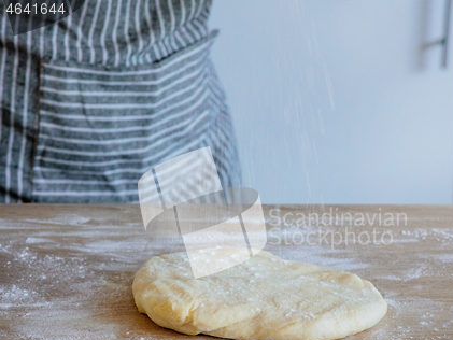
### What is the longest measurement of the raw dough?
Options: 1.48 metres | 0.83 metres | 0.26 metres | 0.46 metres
0.26 metres

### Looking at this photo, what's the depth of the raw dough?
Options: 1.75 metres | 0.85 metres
0.85 metres

